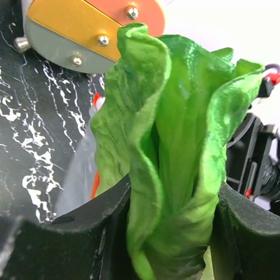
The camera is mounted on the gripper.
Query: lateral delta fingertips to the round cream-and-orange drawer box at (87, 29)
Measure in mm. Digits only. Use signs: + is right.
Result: -155
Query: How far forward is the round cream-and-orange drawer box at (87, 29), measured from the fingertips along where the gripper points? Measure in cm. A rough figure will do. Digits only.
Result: 34
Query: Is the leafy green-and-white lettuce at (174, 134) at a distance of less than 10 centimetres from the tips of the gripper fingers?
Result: yes
